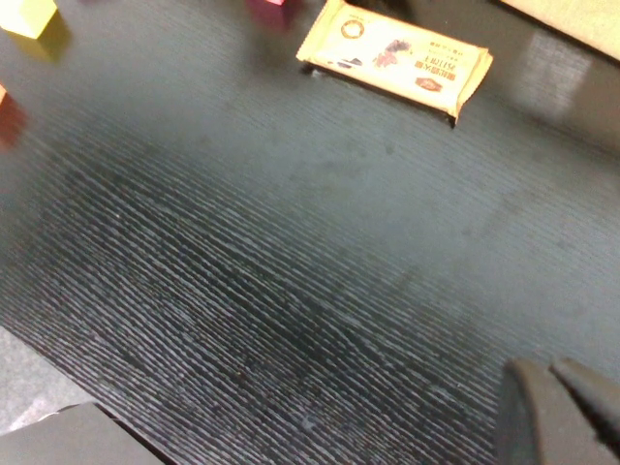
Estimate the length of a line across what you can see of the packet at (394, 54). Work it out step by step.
Actual span ≈ 13.8 cm
Edge pixels: (314, 24), (477, 86)
Apparent span = √((477 - 314)² + (86 - 24)²) = 174 px
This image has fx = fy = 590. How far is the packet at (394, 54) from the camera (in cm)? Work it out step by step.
Distance from the camera = focal length × actual span / apparent span = 590 × 13.8 / 174 = 46.8 cm
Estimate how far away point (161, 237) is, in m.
0.432
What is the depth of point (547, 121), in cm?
44.9
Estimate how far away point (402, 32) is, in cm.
46.7
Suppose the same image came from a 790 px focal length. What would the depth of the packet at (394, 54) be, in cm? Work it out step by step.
Distance from the camera = focal length × actual span / apparent span = 790 × 13.8 / 174 = 62.7 cm
